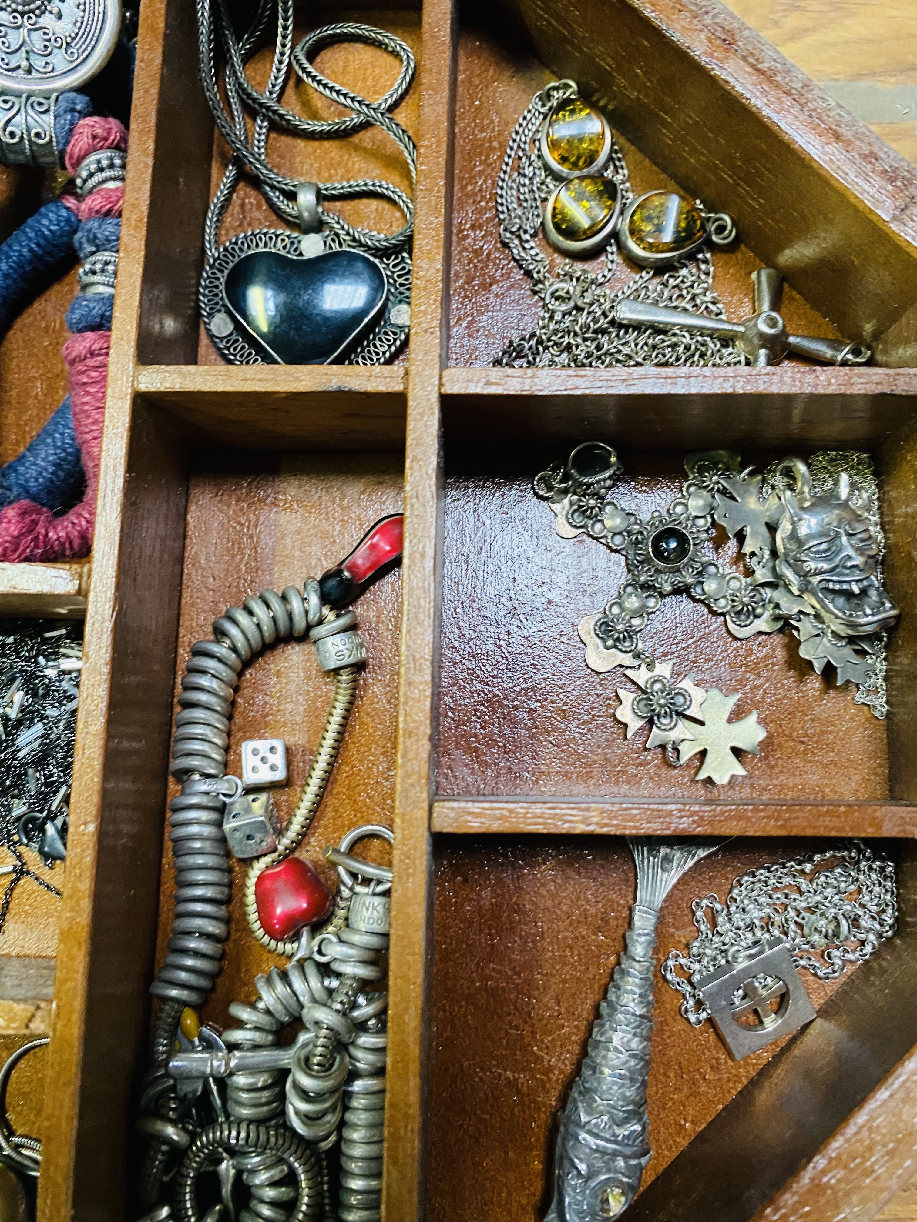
In this image, the depth of the silver cross bar clasp is roughly 0.230 m.
The longest side of the silver cross bar clasp is approximately 0.050 m.
The distance separating the silver cross bar clasp @ [750, 331] and the black heart pendant @ [306, 303] is roughly 0.086 m.
In this image, the depth of the black heart pendant @ [306, 303] is roughly 0.234 m.
